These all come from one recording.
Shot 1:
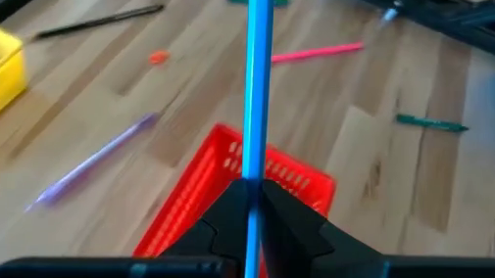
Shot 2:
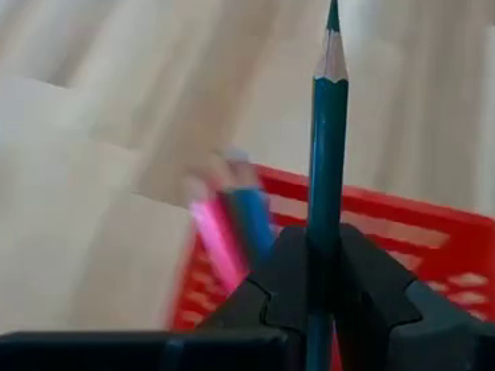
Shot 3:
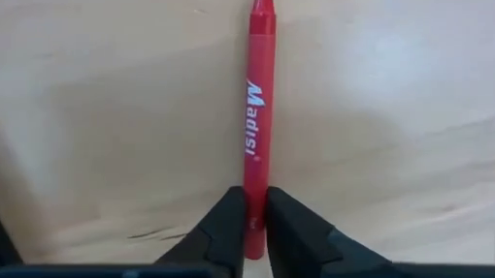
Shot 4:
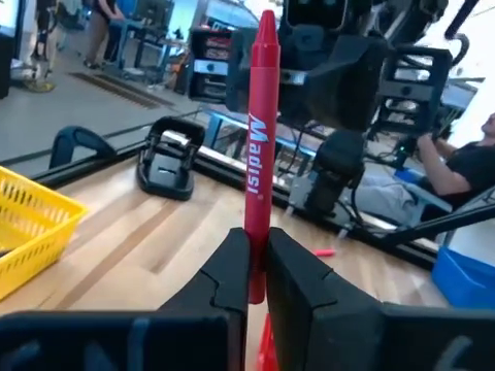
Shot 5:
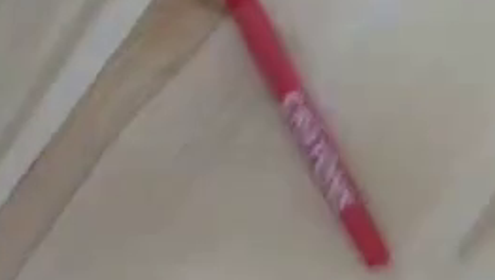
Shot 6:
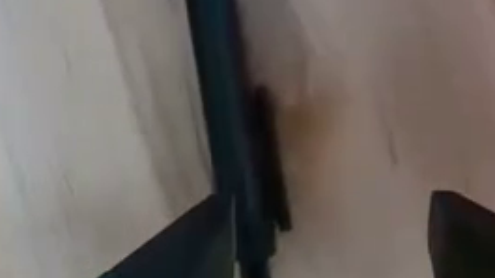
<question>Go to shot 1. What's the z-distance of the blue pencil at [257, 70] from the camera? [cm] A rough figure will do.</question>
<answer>9 centimetres</answer>
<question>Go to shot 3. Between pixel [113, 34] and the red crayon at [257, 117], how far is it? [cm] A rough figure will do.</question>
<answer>5 centimetres</answer>
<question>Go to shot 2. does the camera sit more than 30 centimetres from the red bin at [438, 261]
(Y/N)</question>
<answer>N</answer>
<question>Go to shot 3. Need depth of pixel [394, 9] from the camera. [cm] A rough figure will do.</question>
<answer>9 centimetres</answer>
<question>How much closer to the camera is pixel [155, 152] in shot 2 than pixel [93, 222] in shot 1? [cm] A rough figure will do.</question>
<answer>4 centimetres</answer>
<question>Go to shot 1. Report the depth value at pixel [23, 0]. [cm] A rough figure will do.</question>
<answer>37 centimetres</answer>
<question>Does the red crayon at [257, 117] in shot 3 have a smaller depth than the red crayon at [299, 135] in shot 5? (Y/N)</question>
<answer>Y</answer>
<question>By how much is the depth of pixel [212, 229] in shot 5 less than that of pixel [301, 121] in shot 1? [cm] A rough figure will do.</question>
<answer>19 centimetres</answer>
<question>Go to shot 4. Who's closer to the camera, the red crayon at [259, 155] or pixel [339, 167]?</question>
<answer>the red crayon at [259, 155]</answer>
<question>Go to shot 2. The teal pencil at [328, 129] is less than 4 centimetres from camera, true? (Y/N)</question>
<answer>N</answer>
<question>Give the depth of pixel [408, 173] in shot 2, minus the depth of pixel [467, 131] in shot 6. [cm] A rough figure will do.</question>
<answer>10 centimetres</answer>
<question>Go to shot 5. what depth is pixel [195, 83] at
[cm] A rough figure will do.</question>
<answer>17 centimetres</answer>
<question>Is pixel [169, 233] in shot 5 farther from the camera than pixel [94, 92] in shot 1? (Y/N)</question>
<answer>N</answer>
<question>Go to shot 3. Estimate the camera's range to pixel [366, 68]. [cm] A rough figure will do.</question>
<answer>10 centimetres</answer>
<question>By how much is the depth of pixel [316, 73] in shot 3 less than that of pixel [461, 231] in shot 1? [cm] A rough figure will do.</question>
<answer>23 centimetres</answer>
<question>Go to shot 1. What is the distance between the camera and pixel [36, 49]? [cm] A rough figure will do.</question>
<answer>34 centimetres</answer>
